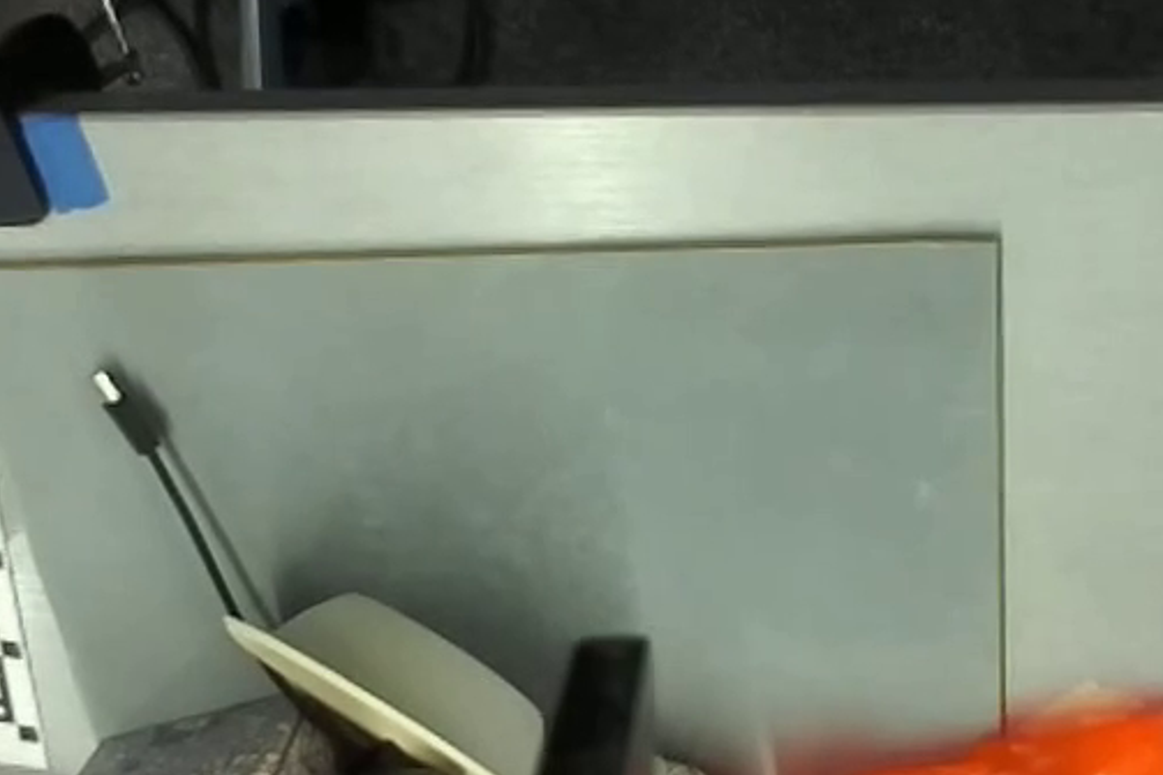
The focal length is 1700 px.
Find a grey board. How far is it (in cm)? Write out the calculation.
Pixel: (657, 443)
Edge pixels: (28, 531), (996, 505)
Size in the image = sqrt((996 - 28)^2 + (531 - 505)^2) = 968 px
Real size: about 42.0 cm
Depth = focal length * real size / size in the image = 1700 * 42.0 / 968 = 73.8 cm
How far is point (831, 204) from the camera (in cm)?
62.4
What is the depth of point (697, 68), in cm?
138.6
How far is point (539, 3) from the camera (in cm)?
137.7
